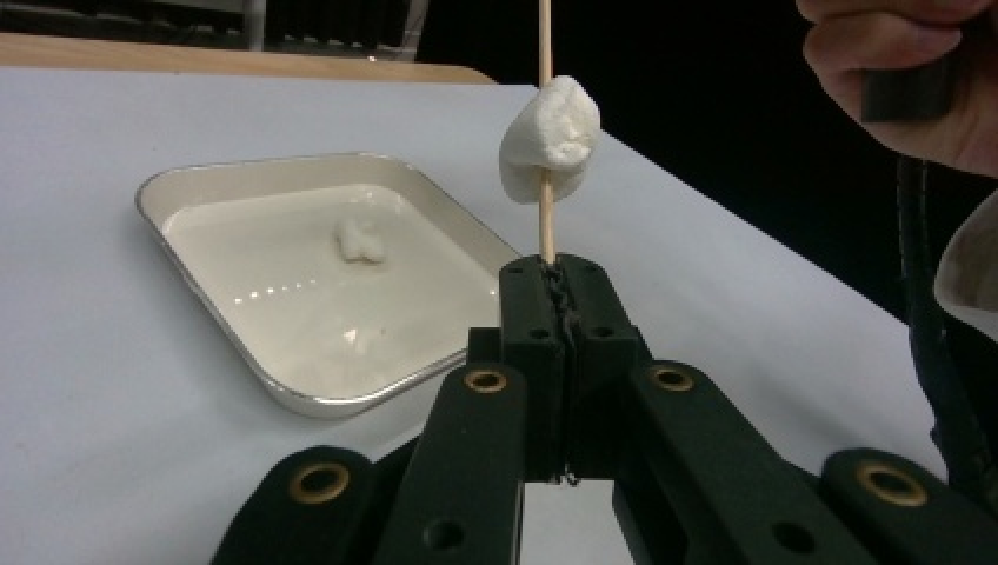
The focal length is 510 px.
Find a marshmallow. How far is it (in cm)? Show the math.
Pixel: (549, 142)
Endpoints: (529, 200), (569, 79)
Apparent size = √((569 − 529)² + (200 − 79)²) = 127 px
True size ≈ 3.9 cm
Depth = focal length × true size ÷ apparent size = 510 × 3.9 ÷ 127 = 15.7 cm
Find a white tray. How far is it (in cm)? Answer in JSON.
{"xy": [344, 328], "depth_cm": 21.7}
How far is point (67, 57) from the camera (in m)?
0.342
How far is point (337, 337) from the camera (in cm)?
21.2
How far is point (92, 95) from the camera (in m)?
0.287
